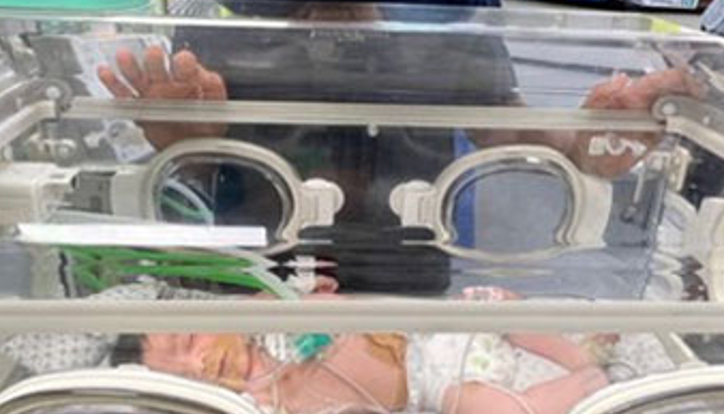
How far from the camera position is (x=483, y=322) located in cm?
47

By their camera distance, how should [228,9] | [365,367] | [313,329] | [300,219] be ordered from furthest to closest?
[228,9], [300,219], [365,367], [313,329]

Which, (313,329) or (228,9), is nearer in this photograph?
(313,329)

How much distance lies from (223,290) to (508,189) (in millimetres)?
626

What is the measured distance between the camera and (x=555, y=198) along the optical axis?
3.18 ft

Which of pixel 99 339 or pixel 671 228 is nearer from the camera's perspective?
pixel 99 339

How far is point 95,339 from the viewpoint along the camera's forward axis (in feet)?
1.57

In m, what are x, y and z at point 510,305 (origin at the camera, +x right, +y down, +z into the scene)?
(0.11, 0.07, 0.47)

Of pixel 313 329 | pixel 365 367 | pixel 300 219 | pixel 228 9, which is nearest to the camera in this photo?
pixel 313 329

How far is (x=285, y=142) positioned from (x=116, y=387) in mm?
545

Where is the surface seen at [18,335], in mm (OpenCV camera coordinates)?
(-249, 91, 464)

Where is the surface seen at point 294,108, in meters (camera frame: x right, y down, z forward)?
(-0.10, -0.15, 0.94)

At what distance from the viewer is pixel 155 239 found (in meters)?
0.51

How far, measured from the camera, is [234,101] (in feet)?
3.05

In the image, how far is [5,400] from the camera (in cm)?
44

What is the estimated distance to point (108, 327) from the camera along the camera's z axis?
1.47ft

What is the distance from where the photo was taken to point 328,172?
3.02ft

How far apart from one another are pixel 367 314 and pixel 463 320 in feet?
0.23

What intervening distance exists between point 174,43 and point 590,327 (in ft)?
2.22

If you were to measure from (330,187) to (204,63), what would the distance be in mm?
259

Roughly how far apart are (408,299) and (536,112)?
0.60m

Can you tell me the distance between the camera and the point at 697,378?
484mm

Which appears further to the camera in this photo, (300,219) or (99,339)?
(300,219)
